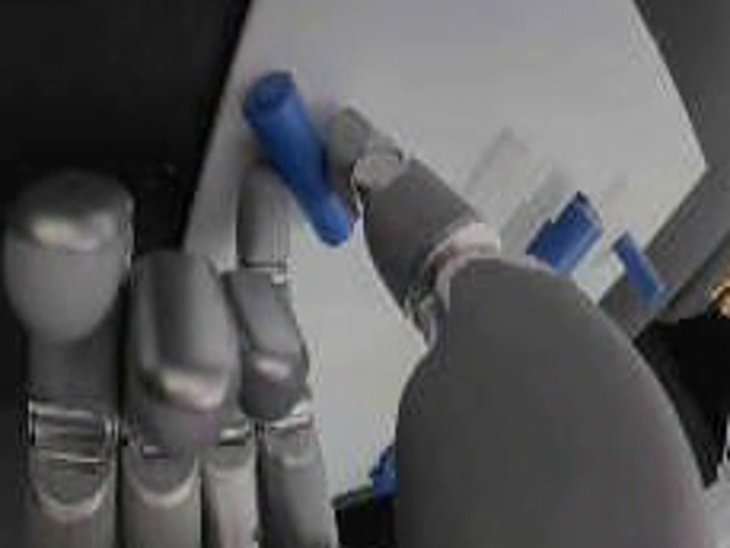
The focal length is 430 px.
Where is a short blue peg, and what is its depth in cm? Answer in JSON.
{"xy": [298, 157], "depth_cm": 11.1}
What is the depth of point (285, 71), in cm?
10.5
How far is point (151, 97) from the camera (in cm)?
10.0
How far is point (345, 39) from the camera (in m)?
0.107
